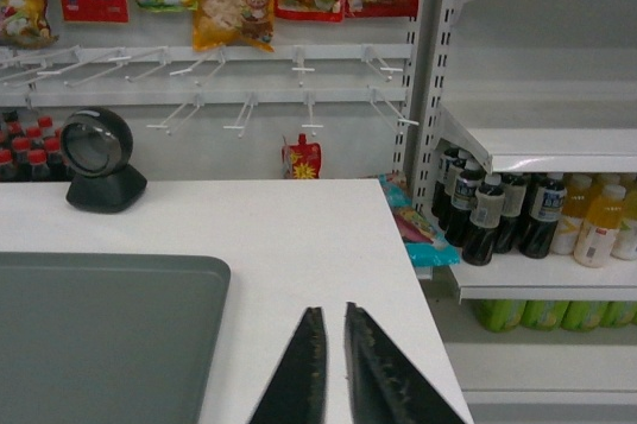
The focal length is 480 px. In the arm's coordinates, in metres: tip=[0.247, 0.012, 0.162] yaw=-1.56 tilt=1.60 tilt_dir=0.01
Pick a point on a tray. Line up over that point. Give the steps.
Tray: at (54, 362)
Where the gripper would land: below the picture
Gap right in the picture ≈ -0.218 m
Gap up in the picture ≈ 0.226 m
Picture right, in the arm's axes = (cos(yaw), sin(yaw)) = (cos(-1.56), sin(-1.56)) = (0.011, -1.000)
Picture up, in the arm's axes = (-sin(yaw), cos(yaw)) = (1.000, 0.011)
Move = gap right * picture right + gap up * picture up = -0.218 * (0.011, -1.000) + 0.226 * (1.000, 0.011) = (0.224, 0.220) m
New position = tip + move = (0.247, 0.012) + (0.224, 0.220) = (0.471, 0.232) m
Distance to move = sqrt(0.224^2 + 0.220^2) = 0.314 m
Lined up already (within 0.02 m)? 0.314 >= 0.02, so no
